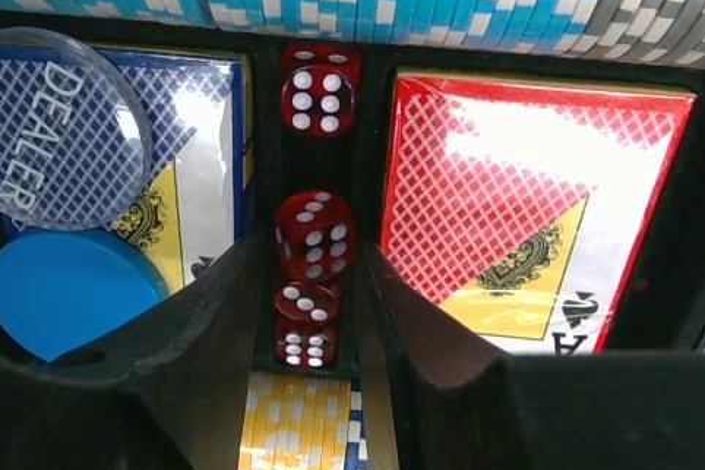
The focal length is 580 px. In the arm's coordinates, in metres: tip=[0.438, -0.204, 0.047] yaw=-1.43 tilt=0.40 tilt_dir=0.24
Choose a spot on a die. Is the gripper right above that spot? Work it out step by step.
Die: at (316, 239)
Going straight down, the gripper lands at: (307, 252)
Gap right in the picture ≈ 0.003 m
Gap up in the picture ≈ 0.007 m
Picture right, in the arm's axes = (cos(yaw), sin(yaw)) = (cos(-1.43), sin(-1.43)) = (0.140, -0.990)
Picture up, in the arm's axes = (-sin(yaw), cos(yaw)) = (0.990, 0.140)
Move = gap right × picture right + gap up × picture up = 0.003 × (0.140, -0.990) + 0.007 × (0.990, 0.140) = (0.007, -0.002) m
Goal = tip + move = (0.438, -0.204) + (0.007, -0.002) = (0.445, -0.206) m
Length of the move = √(0.007² + (-0.002)²) = 0.007 m
Lined up (within 0.02 m)? 0.007 < 0.02, so yes
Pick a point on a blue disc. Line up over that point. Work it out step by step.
Blue disc: at (62, 289)
Going straight down, the gripper lands at: (307, 252)
Gap right in the picture ≈ -0.065 m
Gap up in the picture ≈ -0.010 m
Picture right, in the arm's axes = (cos(yaw), sin(yaw)) = (cos(-1.43), sin(-1.43)) = (0.140, -0.990)
Picture up, in the arm's axes = (-sin(yaw), cos(yaw)) = (0.990, 0.140)
Move = gap right × picture right + gap up × picture up = -0.065 × (0.140, -0.990) + (-0.010) × (0.990, 0.140) = (-0.019, 0.063) m
Goal = tip + move = (0.438, -0.204) + (-0.019, 0.063) = (0.419, -0.141) m
Length of the move = √((-0.019)² + 0.063²) = 0.066 m
Lined up to begin with (within 0.02 m)? 0.066 ≥ 0.02, so no
